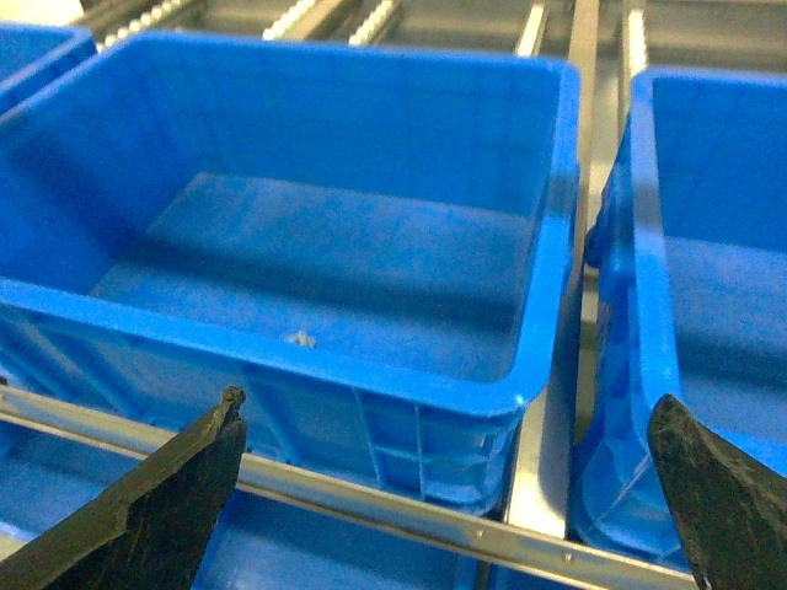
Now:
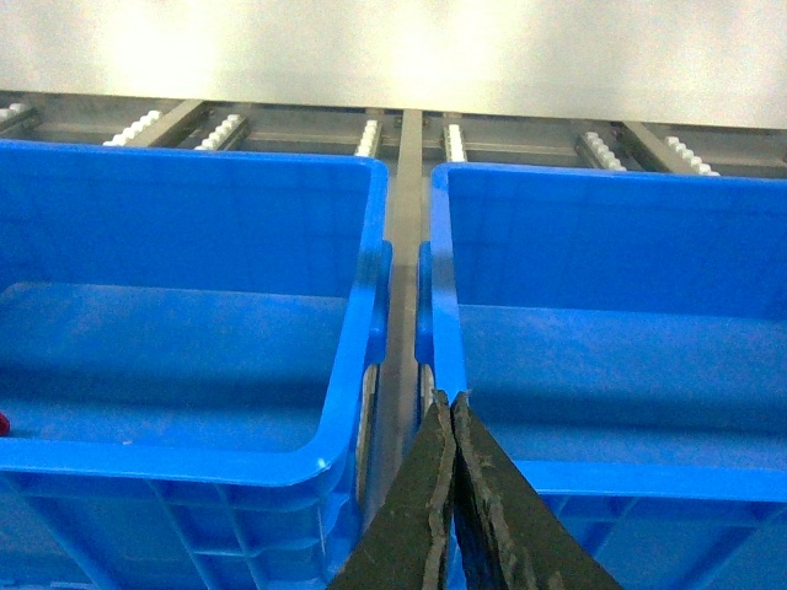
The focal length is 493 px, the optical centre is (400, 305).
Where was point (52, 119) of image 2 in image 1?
[215, 5]
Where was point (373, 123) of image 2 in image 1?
[539, 9]
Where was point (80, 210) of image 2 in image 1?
[258, 106]
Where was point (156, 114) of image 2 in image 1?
[312, 0]
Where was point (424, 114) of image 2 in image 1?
[602, 0]
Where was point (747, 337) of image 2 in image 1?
out of view
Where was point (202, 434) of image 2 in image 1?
[362, 334]
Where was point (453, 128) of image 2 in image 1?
[634, 17]
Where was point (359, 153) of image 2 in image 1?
[522, 46]
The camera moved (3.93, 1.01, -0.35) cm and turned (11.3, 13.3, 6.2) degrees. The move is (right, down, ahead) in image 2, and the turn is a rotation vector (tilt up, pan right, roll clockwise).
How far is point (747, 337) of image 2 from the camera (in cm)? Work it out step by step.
Match in image 1: out of view, so can't triangulate
Estimated depth ≈ 51.3 cm
